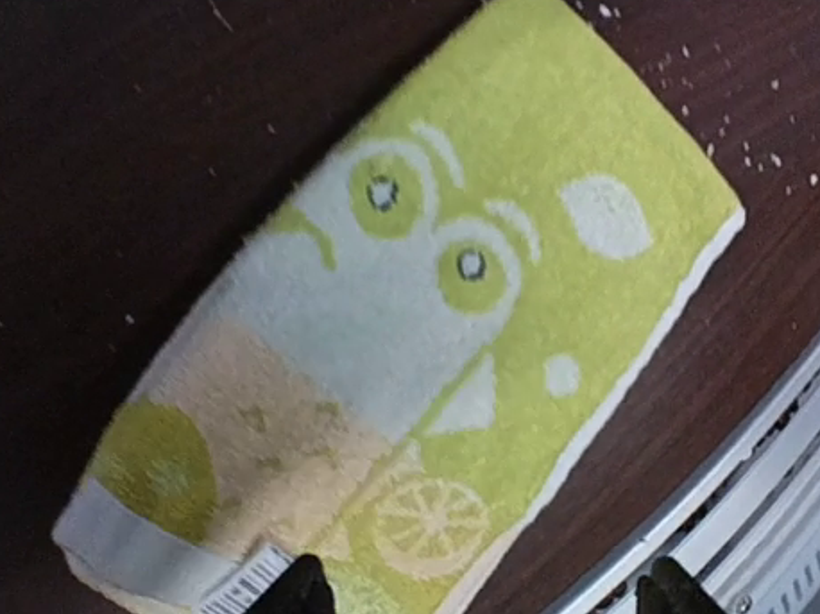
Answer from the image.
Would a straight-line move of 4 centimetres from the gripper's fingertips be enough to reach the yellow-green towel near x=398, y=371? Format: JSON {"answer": false}
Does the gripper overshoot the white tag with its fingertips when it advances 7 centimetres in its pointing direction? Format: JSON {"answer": true}
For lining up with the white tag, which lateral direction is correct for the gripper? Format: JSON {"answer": "left"}
